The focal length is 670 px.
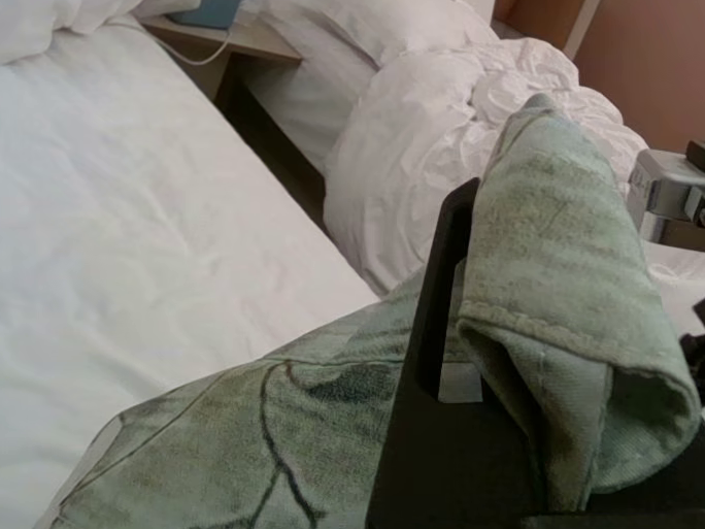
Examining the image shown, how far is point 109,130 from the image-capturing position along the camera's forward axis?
0.811 meters

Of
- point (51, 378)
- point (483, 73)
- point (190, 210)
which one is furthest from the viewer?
point (483, 73)

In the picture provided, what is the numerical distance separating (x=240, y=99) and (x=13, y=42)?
0.994 m

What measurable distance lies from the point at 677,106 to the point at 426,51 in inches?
46.82

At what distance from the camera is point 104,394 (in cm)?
51.1

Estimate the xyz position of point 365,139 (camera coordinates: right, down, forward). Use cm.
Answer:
(2.8, -24.9, 132.7)

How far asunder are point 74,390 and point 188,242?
8.84 inches

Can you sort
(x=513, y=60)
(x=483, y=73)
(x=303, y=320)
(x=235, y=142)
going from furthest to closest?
1. (x=513, y=60)
2. (x=483, y=73)
3. (x=235, y=142)
4. (x=303, y=320)

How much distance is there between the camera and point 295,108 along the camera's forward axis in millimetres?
1648

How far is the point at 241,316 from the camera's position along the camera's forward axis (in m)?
0.632

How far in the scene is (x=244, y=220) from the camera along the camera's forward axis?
76.8cm

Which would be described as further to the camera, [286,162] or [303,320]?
[286,162]

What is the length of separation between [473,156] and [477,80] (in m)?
0.275

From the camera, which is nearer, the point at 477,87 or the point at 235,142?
the point at 235,142

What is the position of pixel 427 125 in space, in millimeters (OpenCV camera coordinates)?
(144, -268, 1267)

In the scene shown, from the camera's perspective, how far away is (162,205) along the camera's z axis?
73.0cm

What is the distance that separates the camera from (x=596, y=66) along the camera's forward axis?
93.48 inches

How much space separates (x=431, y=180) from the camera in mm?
1231

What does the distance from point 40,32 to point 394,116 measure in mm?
648

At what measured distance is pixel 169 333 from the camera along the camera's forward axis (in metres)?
0.582

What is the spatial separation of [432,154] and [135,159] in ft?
1.999

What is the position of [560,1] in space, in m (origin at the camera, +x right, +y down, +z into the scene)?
(0.753, -0.959, 2.307)

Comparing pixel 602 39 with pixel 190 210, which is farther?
pixel 602 39
